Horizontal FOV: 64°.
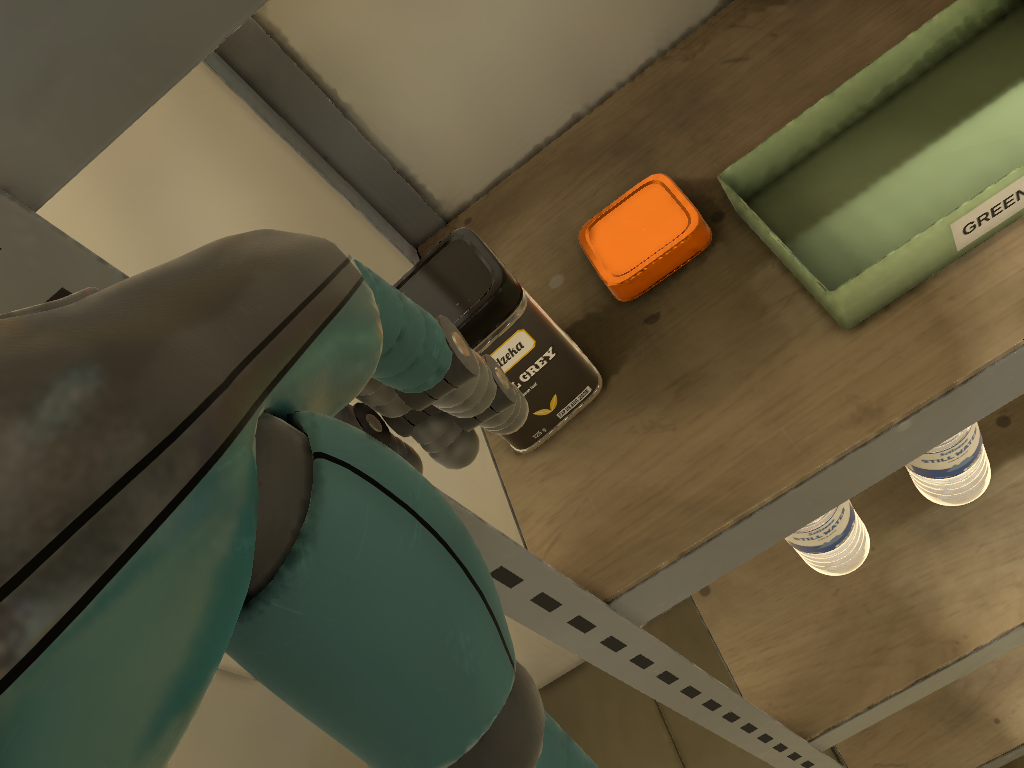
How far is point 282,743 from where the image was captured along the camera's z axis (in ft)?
3.652

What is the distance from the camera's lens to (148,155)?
2.049 feet

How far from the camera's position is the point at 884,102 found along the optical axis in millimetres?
513

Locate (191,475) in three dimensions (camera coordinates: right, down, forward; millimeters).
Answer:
(-28, 8, 72)

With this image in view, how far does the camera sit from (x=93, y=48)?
7.81 inches

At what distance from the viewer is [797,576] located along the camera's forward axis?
77.8cm

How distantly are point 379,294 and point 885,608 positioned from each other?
705 millimetres

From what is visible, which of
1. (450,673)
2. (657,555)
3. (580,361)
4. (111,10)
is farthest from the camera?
(580,361)

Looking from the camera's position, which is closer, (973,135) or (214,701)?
(973,135)

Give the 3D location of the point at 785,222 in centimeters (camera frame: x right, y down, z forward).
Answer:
(16.8, -9.9, 50.8)

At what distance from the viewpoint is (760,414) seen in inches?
17.88

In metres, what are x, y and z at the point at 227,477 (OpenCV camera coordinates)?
(-0.026, 0.009, 0.076)

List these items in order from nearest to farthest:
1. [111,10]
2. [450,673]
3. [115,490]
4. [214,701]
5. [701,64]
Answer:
[115,490] < [450,673] < [111,10] < [701,64] < [214,701]

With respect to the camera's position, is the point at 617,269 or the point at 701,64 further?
the point at 701,64

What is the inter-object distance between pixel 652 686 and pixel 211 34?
460 millimetres

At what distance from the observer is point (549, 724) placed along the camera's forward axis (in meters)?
0.116

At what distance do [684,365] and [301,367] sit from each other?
41.9 centimetres

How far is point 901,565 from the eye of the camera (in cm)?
73.3

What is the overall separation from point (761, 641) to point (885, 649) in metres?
0.107

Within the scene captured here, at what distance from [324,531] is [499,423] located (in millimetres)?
125

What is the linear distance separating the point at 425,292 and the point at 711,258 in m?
0.188

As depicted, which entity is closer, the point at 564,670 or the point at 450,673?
the point at 450,673

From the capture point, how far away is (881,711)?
0.702 meters
